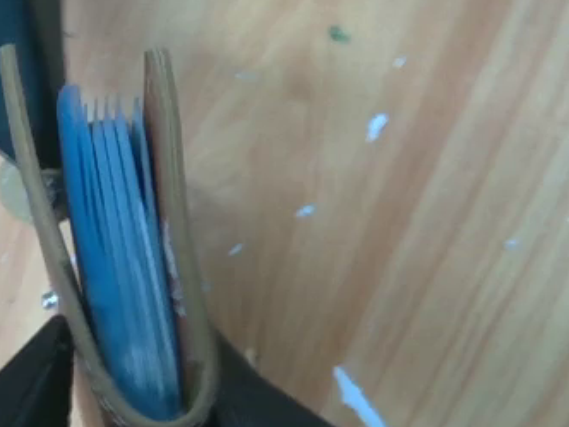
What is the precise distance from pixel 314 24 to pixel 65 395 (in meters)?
0.116

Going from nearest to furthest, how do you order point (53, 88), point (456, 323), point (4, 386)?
point (4, 386) < point (53, 88) < point (456, 323)

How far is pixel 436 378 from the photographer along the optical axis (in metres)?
0.174

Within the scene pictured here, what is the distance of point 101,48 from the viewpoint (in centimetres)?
22.0

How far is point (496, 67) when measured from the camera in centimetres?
17.5

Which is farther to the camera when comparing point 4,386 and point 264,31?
point 264,31

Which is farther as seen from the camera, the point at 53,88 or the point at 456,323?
the point at 456,323

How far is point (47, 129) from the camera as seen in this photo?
0.493ft

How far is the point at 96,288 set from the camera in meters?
0.122

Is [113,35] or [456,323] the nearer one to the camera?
[456,323]

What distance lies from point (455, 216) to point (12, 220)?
135mm

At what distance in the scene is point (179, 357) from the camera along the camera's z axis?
0.121m

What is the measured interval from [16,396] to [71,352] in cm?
3.4

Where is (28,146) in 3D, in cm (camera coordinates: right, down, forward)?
(-5.0, -1.3, 13.8)

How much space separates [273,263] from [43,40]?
8.0 cm

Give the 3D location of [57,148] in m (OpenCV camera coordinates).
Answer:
(-0.048, -0.014, 0.151)

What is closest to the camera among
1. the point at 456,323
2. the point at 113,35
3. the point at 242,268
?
the point at 456,323

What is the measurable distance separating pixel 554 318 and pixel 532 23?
6.3 cm

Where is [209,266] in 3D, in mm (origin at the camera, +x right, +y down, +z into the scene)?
(-20, 14, 199)

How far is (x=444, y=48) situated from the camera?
0.180m

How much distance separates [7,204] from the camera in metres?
0.229

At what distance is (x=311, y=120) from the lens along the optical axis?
7.52 inches

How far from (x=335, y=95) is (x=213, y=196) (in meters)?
0.041
